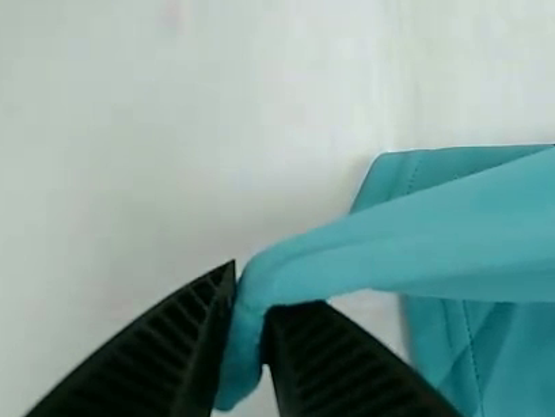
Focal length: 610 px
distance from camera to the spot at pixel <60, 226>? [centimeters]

Around 30 centimeters.

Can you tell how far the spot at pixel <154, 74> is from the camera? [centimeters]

Around 31 centimeters.

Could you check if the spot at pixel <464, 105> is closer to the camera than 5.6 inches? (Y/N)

N.

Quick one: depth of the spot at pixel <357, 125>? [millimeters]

Around 257 millimeters.

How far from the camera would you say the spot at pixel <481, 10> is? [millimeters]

Around 254 millimeters.

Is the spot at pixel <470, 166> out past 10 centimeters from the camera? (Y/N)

Y.

